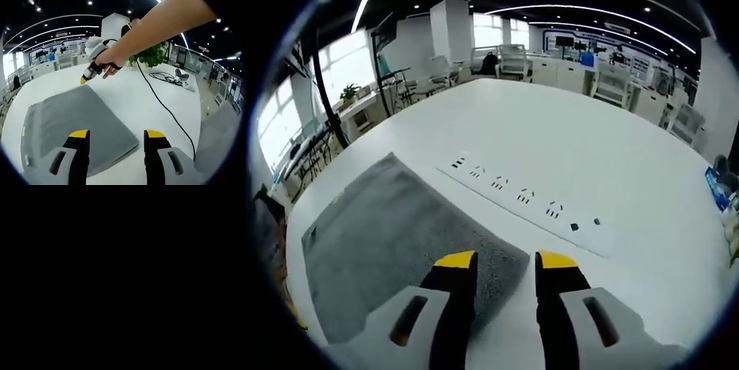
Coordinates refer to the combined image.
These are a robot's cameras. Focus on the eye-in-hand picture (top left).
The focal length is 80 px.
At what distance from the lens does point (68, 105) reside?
0.865 feet

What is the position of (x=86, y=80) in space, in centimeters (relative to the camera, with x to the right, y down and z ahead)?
(-13.7, -5.6, 30.7)

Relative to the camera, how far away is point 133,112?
0.878ft

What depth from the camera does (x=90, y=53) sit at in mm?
247

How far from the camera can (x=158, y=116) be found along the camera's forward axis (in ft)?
0.827

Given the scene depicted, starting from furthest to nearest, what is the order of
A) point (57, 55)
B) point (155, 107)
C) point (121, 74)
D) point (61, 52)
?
point (61, 52), point (57, 55), point (121, 74), point (155, 107)

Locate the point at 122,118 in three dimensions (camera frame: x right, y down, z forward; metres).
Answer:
(0.006, 0.072, 0.242)

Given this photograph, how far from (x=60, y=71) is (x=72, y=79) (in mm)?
384

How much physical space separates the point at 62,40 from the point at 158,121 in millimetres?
6998

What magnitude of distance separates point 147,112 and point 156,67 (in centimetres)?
91.5

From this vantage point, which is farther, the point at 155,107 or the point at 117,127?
the point at 155,107

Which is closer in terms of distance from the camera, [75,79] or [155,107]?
[155,107]

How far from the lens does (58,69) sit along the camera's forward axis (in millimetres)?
1862

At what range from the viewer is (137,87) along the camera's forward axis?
1.391 ft

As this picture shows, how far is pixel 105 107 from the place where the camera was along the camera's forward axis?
27.5 centimetres

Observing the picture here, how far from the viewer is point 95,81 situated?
0.462 m

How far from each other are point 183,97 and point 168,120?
251 mm
